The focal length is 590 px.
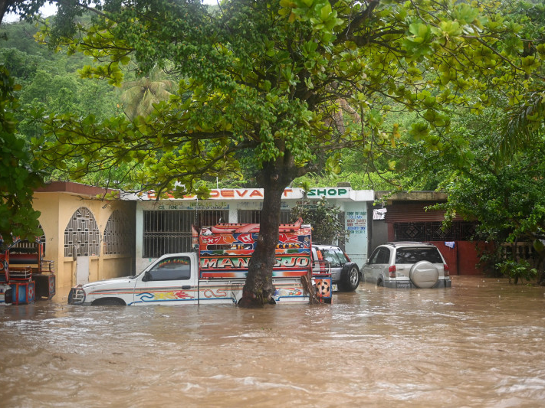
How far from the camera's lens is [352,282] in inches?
645

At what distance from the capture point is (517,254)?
20428mm

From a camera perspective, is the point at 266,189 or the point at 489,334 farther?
the point at 266,189

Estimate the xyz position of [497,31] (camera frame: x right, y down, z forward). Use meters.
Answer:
(3.34, -2.56, 8.64)

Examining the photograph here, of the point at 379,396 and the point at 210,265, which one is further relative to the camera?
the point at 210,265

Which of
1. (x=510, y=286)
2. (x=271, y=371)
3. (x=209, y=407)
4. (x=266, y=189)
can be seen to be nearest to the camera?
(x=209, y=407)

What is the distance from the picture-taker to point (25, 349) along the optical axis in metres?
7.84

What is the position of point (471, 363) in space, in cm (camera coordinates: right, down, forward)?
(234, 188, 684)

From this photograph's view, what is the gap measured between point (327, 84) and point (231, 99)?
242cm

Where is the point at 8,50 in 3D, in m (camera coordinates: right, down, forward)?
(-13.39, -7.80, 30.05)

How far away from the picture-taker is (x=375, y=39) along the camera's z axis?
33.3 ft

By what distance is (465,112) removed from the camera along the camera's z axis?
851 inches

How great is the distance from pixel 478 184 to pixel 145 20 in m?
9.07

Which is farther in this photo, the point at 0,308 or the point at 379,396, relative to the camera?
the point at 0,308

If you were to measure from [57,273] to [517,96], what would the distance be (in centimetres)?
1390

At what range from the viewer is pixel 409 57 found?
352 inches

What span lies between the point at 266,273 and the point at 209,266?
1171mm

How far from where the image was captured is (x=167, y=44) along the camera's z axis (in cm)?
861

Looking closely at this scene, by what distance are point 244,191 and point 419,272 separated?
7257 millimetres

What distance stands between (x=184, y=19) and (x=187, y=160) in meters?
3.65

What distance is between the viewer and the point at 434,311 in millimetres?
11722

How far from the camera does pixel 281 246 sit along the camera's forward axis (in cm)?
1212

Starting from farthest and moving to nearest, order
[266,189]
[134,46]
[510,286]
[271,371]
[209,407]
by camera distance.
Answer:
[510,286] → [266,189] → [134,46] → [271,371] → [209,407]
